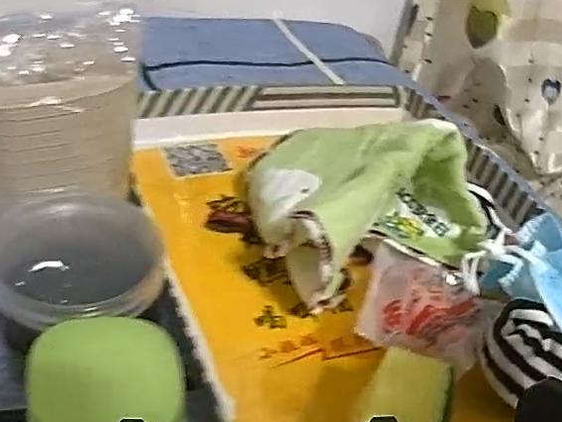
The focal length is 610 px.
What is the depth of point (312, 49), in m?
0.558
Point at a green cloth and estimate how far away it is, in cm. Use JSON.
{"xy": [328, 188], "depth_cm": 25.9}
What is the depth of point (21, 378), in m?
0.242
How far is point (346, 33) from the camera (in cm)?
61.1
